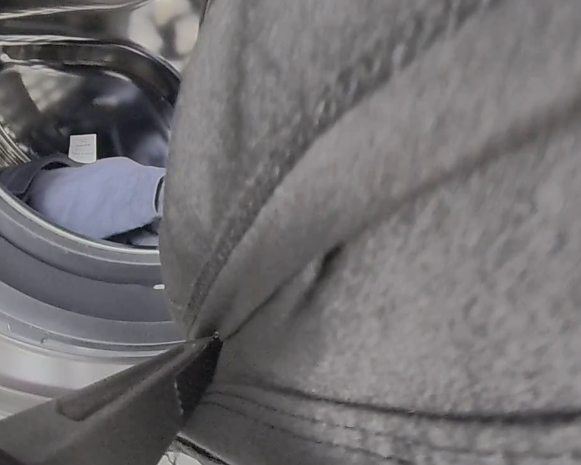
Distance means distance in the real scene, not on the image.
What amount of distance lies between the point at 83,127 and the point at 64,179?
18.9 cm

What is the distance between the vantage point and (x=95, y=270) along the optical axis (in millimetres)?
209

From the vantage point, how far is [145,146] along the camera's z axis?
448 millimetres

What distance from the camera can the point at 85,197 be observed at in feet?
0.80

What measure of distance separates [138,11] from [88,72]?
0.304 ft

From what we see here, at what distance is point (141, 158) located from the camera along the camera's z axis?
45.1 cm

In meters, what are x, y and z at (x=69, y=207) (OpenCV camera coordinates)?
(-0.175, -0.014, 0.243)

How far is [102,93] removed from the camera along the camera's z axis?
384mm

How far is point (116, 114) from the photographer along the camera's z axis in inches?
16.19

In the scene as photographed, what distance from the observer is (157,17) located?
12.47 inches

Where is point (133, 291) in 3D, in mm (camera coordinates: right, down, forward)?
(-101, 40, 209)

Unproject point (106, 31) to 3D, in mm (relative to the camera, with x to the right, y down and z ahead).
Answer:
(-217, -209, 309)

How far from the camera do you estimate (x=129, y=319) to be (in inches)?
7.18

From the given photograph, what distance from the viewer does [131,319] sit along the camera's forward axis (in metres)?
0.18

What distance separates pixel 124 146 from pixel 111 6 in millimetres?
188
